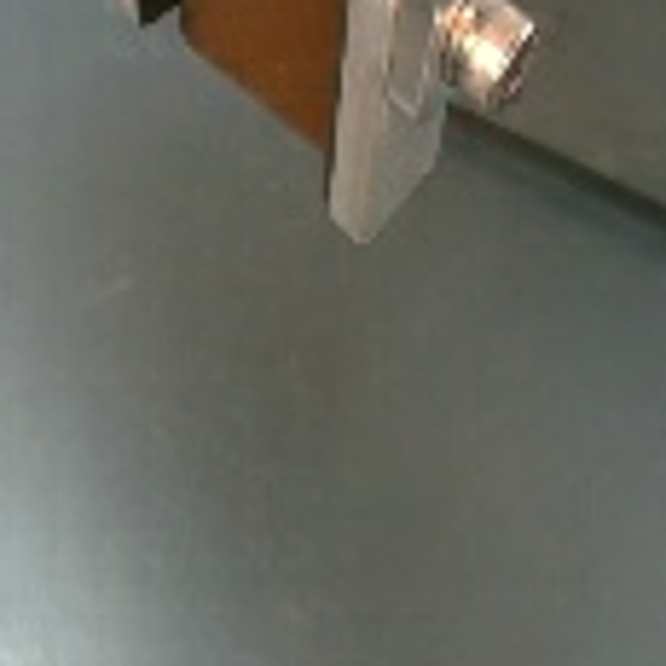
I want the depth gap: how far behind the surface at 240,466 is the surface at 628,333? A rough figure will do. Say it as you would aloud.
four centimetres

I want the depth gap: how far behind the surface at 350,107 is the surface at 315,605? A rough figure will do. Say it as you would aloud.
eleven centimetres

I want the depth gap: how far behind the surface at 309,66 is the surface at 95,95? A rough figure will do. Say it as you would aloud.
fourteen centimetres

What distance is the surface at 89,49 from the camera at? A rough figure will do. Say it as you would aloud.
twenty-eight centimetres

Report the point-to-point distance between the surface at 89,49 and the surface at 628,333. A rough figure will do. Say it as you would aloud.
eighteen centimetres

